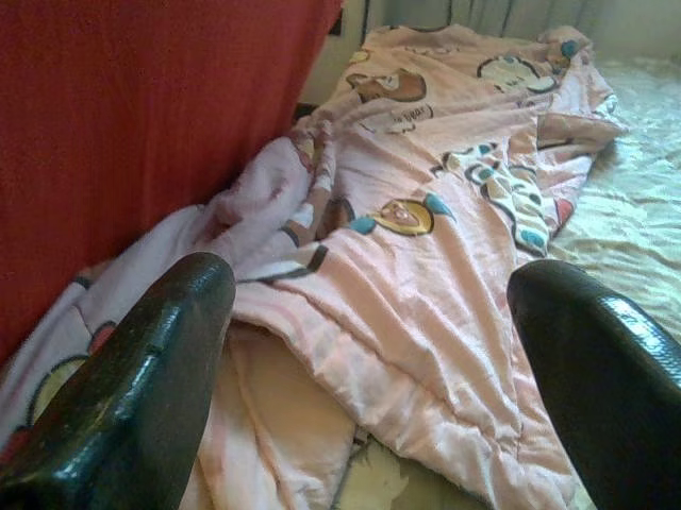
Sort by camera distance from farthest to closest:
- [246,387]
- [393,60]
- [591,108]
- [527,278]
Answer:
[393,60] > [591,108] > [246,387] > [527,278]

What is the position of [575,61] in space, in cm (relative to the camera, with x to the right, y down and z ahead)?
(58.3, -47.7, 102.5)

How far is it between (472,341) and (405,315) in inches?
2.63

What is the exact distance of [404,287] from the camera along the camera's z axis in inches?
15.87

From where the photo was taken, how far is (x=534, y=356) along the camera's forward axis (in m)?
0.090

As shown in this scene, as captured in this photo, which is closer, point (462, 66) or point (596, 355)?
point (596, 355)

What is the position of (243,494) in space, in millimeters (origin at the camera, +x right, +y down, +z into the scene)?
(-59, 150, 263)

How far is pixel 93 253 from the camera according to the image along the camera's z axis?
1.247 ft

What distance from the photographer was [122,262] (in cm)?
39.7

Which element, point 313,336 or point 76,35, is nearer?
point 76,35

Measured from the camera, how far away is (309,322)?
32.2 cm

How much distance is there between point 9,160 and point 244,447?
8.89 inches

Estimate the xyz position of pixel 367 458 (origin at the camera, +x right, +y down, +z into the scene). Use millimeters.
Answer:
(23, 158, 327)

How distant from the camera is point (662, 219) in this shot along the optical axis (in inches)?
24.87

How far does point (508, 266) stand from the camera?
0.460 m

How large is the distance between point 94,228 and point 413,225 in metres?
0.316

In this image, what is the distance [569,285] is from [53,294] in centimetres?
38.7

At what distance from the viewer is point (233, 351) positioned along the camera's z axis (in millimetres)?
324

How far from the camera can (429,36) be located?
1.125 m

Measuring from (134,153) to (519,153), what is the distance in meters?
0.548

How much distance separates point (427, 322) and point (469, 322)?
47 mm

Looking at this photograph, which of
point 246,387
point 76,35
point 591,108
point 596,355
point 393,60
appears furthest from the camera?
point 393,60

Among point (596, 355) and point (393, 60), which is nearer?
point (596, 355)
